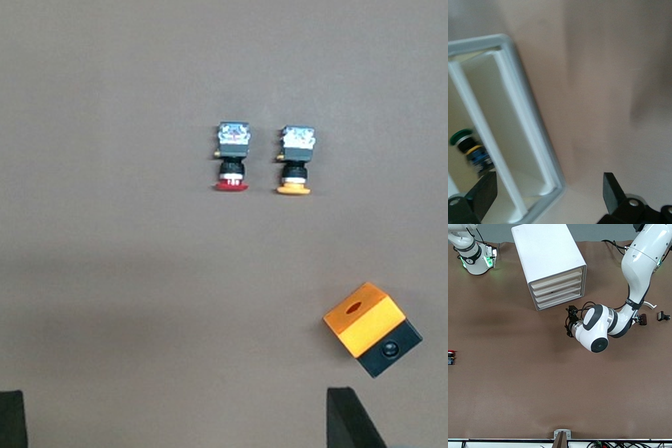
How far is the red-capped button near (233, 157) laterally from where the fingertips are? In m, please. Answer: 0.043 metres to the right
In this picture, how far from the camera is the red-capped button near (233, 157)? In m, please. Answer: about 0.591 metres
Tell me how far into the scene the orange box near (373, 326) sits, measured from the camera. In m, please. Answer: about 0.555 metres
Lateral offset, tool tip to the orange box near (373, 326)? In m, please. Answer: 0.191 metres to the right
